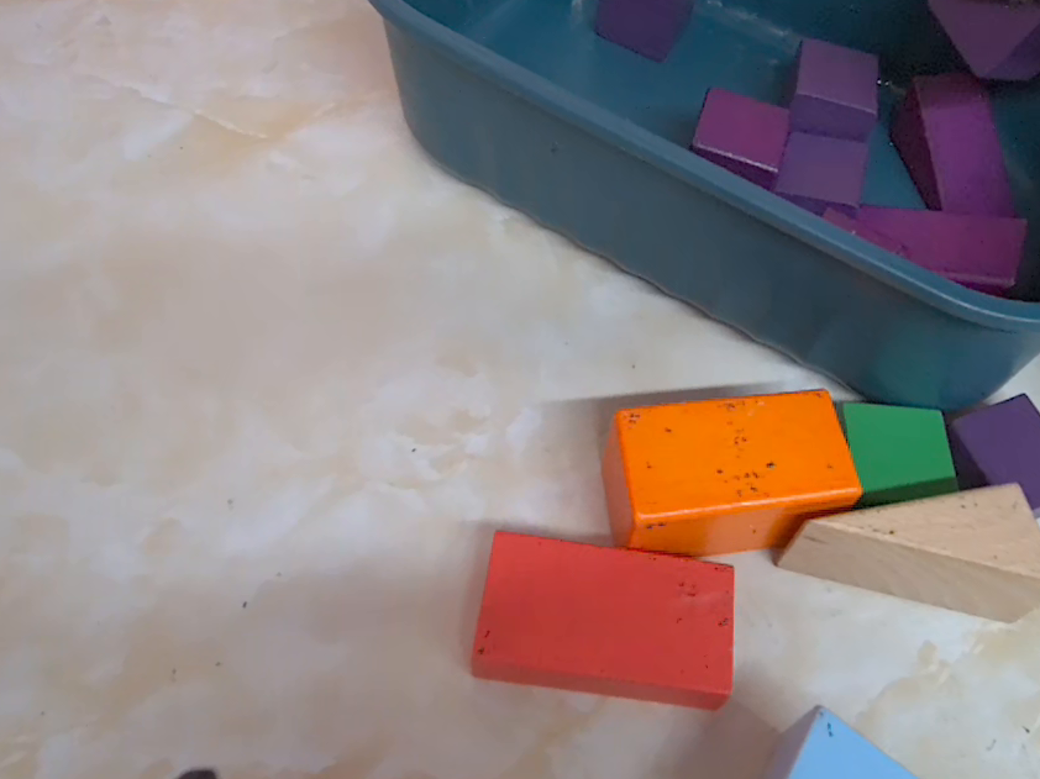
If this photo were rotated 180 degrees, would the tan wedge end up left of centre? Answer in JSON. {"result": "yes"}
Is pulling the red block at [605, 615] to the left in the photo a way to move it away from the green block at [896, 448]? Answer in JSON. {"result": "yes"}
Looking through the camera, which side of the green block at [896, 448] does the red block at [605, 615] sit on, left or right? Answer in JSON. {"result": "left"}
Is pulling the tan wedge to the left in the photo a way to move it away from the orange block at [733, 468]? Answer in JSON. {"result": "no"}
